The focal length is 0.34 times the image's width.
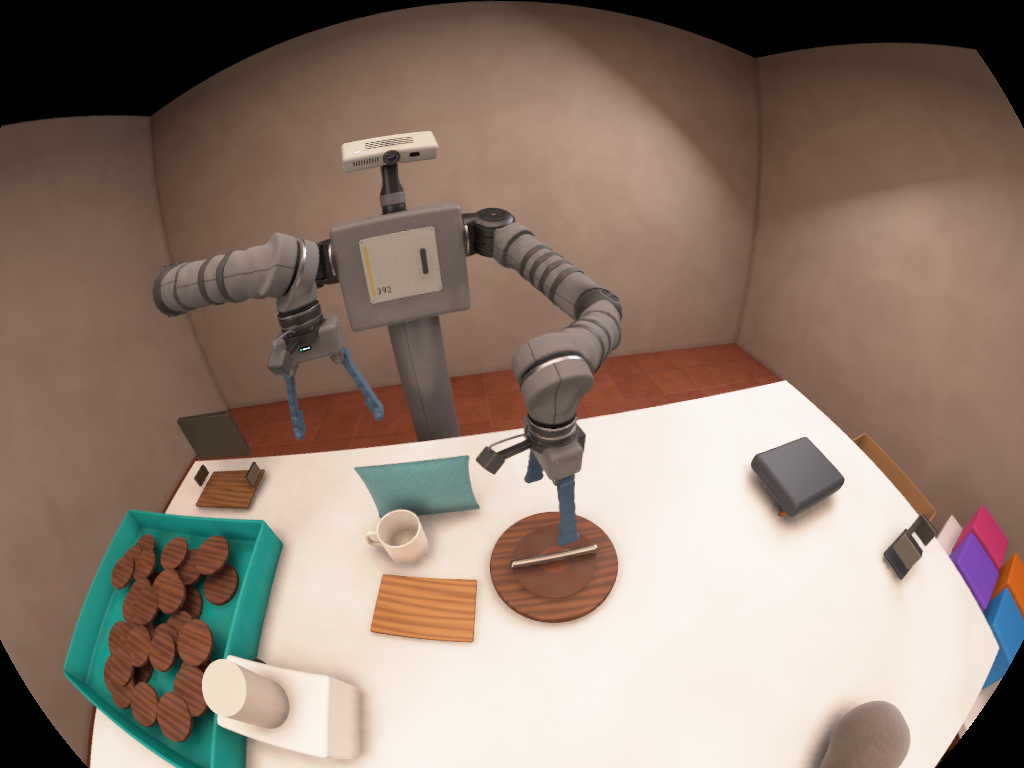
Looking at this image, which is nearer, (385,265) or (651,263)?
(385,265)

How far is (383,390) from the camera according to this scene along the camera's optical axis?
2.497 meters

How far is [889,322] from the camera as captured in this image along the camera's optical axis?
1.164m

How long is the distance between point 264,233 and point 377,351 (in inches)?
48.05

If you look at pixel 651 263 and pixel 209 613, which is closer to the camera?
pixel 209 613

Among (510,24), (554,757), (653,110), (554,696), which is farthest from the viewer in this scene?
(653,110)

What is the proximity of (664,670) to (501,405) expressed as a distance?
1936 mm

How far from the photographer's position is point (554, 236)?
2.139 metres

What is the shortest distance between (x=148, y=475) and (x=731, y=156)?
4819mm

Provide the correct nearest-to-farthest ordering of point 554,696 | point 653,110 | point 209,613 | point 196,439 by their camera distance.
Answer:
point 554,696 → point 209,613 → point 196,439 → point 653,110

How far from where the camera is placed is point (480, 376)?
257.8 cm

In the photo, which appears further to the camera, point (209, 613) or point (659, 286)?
point (659, 286)

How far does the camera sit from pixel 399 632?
447 millimetres

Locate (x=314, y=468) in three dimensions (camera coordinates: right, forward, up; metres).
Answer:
(-0.522, 0.791, -0.223)

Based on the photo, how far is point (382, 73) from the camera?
138.1 cm

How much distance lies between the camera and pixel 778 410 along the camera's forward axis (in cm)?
85.6

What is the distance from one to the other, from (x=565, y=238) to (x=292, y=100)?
6.876 ft

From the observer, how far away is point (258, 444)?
1.994m

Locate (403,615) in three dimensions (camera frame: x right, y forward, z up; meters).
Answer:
(-0.184, 0.475, -0.394)

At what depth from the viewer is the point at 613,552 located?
55.4 cm

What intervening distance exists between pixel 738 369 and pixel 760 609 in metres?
2.545

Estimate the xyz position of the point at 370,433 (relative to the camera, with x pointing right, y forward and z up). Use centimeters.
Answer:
(-90.9, 207.4, -31.8)

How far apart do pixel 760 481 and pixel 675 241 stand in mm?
2159
